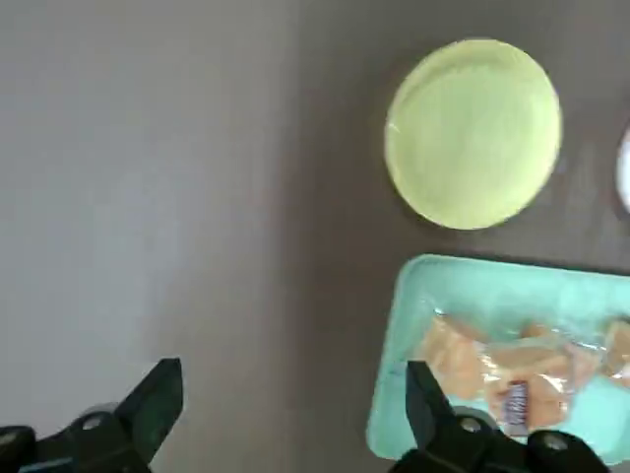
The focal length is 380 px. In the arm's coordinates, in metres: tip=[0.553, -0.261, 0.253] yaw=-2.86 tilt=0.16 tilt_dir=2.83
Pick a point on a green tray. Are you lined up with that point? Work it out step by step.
Green tray: at (499, 296)
Spot straight below the gripper: (280, 238)
Offset right in the image ≈ 0.254 m
Offset up in the image ≈ -0.077 m
Image right, in the arm's axes = (cos(yaw), sin(yaw)) = (cos(-2.86), sin(-2.86)) = (-0.961, -0.278)
Image up, in the arm's axes = (-sin(yaw), cos(yaw)) = (0.278, -0.961)
Move = offset right × image right + offset up × image up = 0.254 × (-0.961, -0.278) + (-0.077) × (0.278, -0.961) = (-0.266, 0.003) m
New position = tip + move = (0.553, -0.261) + (-0.266, 0.003) = (0.287, -0.258) m
Distance to move = √((-0.266)² + 0.003²) = 0.266 m
Lined up (within 0.02 m)? 0.266 ≥ 0.02, so no
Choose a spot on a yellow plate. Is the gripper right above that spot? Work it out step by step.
Yellow plate: at (473, 130)
Spot straight below the gripper: (280, 238)
Offset right in the image ≈ 0.203 m
Offset up in the image ≈ 0.110 m
Image right, in the arm's axes = (cos(yaw), sin(yaw)) = (cos(-2.86), sin(-2.86)) = (-0.961, -0.278)
Image up, in the arm's axes = (-sin(yaw), cos(yaw)) = (0.278, -0.961)
Move = offset right × image right + offset up × image up = 0.203 × (-0.961, -0.278) + 0.110 × (0.278, -0.961) = (-0.165, -0.162) m
New position = tip + move = (0.553, -0.261) + (-0.165, -0.162) = (0.388, -0.423) m
Distance to move = √((-0.165)² + (-0.162)²) = 0.231 m
Lined up (within 0.02 m)? 0.231 ≥ 0.02, so no
